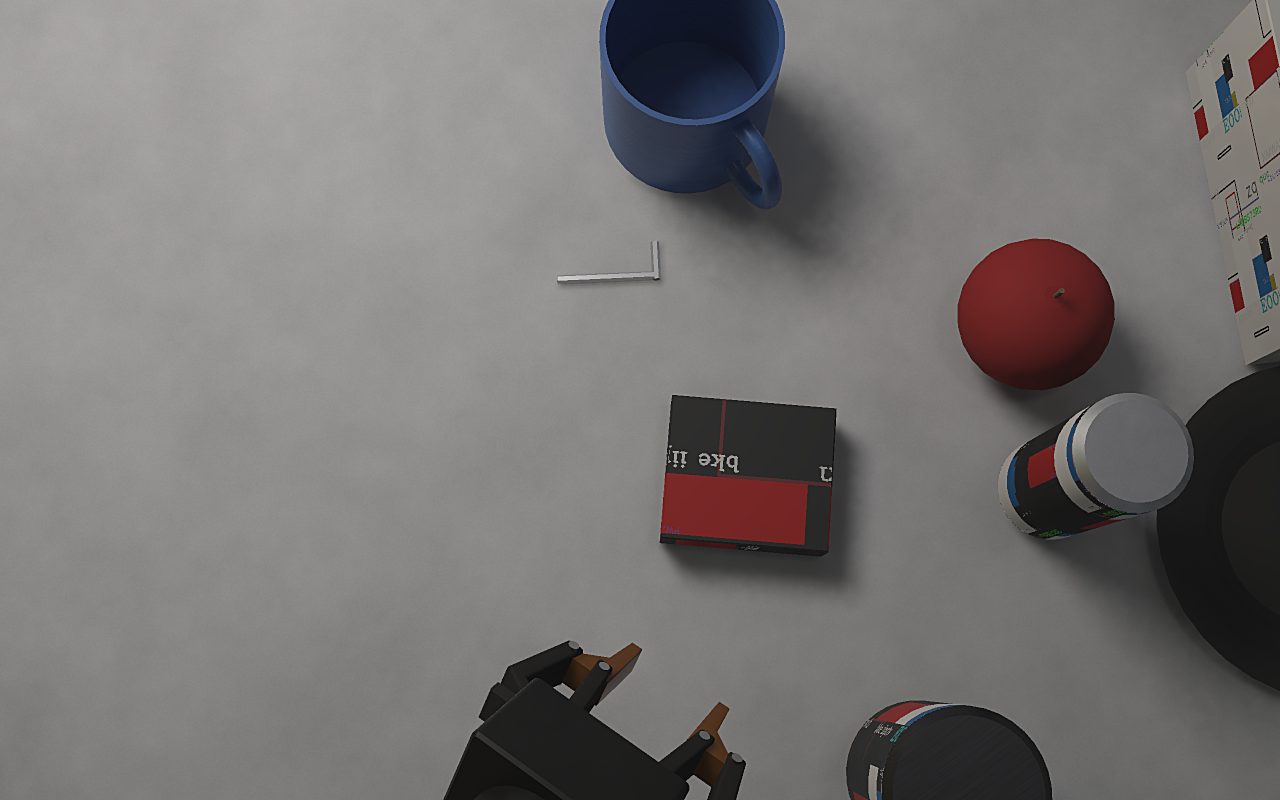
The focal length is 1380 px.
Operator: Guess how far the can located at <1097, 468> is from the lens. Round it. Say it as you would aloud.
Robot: sixty centimetres
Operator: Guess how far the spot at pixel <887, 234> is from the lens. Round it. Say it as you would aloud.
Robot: seventy-six centimetres
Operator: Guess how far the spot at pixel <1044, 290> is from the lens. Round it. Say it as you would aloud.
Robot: sixty-eight centimetres
